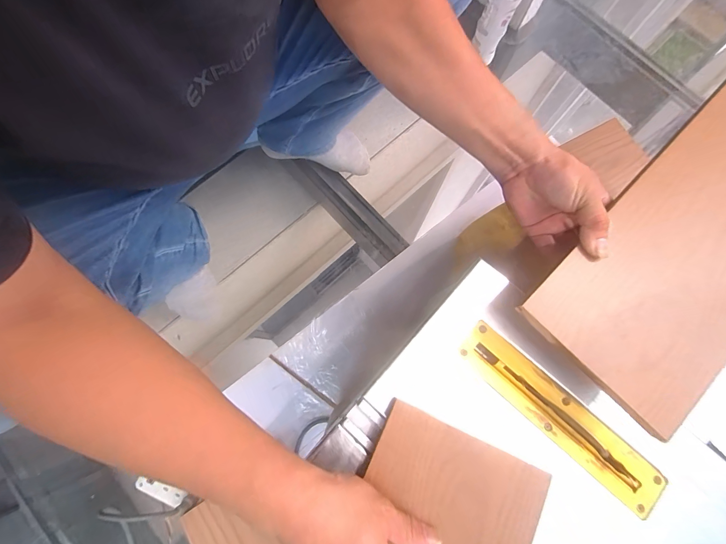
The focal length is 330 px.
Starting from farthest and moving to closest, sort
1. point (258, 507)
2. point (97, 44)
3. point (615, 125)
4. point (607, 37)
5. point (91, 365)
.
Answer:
point (607, 37)
point (615, 125)
point (258, 507)
point (91, 365)
point (97, 44)

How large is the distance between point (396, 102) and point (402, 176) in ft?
0.95

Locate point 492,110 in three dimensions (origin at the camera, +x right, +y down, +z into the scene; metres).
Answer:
(0.130, -0.163, 0.329)

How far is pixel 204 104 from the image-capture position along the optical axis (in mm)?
284

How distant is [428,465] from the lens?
0.32m

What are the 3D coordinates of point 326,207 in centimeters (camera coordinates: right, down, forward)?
(-8.8, -15.5, 78.7)

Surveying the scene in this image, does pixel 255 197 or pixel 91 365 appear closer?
pixel 91 365

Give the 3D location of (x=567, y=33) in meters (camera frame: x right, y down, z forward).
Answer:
(0.551, -0.645, 0.886)

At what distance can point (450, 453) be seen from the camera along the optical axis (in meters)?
0.32

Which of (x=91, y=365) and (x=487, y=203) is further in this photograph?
(x=487, y=203)

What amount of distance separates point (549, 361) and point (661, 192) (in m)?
0.73

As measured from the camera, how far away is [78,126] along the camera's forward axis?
20.6cm

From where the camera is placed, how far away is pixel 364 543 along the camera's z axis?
25.4 cm

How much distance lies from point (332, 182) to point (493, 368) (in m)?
0.51

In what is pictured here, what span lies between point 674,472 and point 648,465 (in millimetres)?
26

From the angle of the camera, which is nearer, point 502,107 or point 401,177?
point 502,107

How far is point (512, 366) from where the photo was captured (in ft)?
1.17

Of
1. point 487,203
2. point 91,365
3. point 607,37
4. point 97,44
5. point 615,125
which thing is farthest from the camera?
point 607,37

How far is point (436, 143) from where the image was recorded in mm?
1174

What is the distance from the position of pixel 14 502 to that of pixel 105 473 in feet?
0.51

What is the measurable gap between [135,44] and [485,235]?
1.407 ft

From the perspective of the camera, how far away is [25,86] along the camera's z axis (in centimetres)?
16.9

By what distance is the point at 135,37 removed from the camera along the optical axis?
199mm
